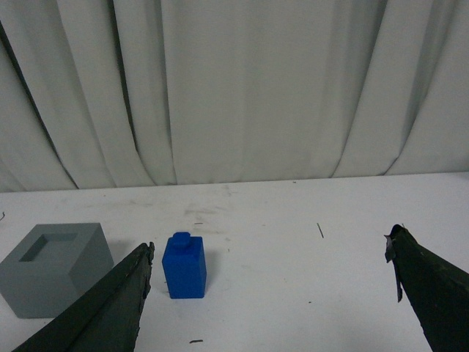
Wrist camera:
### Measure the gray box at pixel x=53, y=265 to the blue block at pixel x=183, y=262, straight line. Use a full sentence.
Measured in 3D, the distance from the gray box at pixel x=53, y=265 to the blue block at pixel x=183, y=262 is 14.7 cm.

